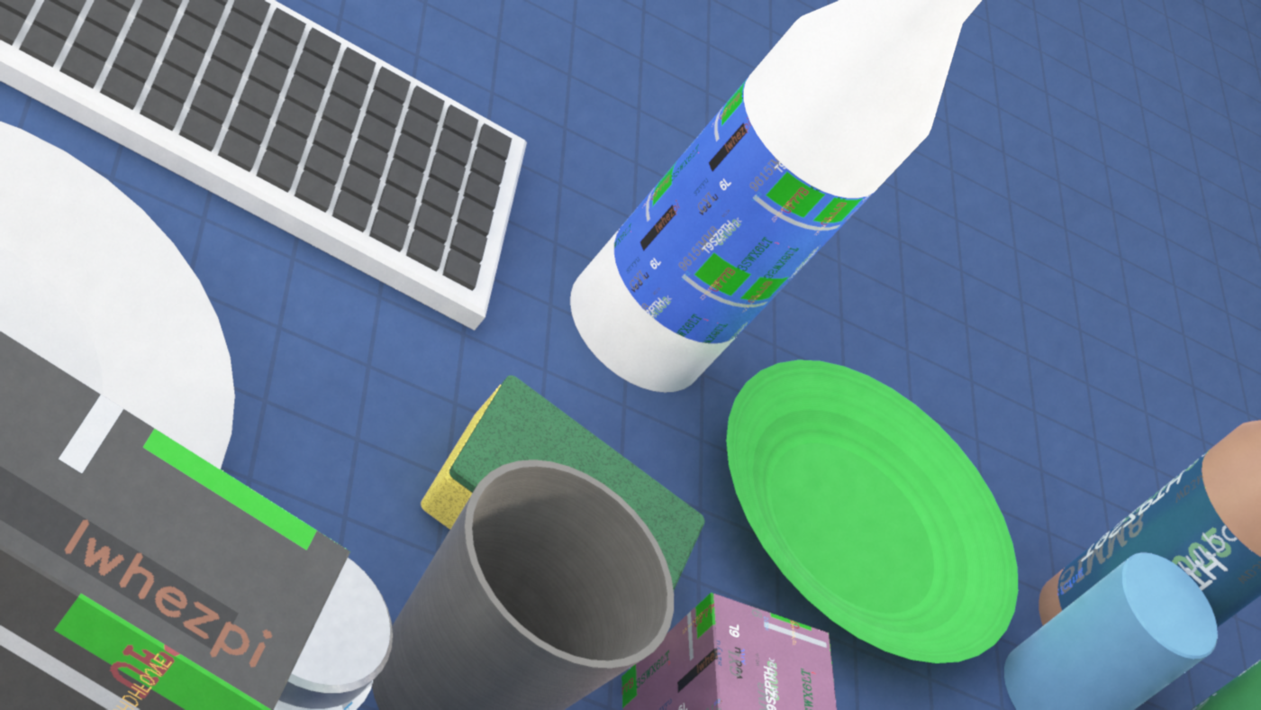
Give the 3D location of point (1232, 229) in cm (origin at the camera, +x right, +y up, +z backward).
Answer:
(39.6, 8.3, -152.1)

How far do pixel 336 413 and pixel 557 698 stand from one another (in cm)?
19.0

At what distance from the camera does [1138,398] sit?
52.53 inches

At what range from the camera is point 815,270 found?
1.236m

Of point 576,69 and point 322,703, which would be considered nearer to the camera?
point 322,703

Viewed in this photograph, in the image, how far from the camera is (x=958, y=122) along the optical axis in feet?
4.630

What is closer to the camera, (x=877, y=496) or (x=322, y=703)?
(x=322, y=703)

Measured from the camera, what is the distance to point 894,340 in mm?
1238

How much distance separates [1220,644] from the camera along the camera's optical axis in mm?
1233

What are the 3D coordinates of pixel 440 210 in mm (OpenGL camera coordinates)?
(-88, 67, -1075)

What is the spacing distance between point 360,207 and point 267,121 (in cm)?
5.8

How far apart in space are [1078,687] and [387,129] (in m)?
0.416

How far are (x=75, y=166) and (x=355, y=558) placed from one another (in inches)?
7.85

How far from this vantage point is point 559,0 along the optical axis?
4.127 feet

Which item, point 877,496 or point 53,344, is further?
point 877,496

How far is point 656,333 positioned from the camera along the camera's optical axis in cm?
107.7

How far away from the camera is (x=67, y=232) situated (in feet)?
3.104
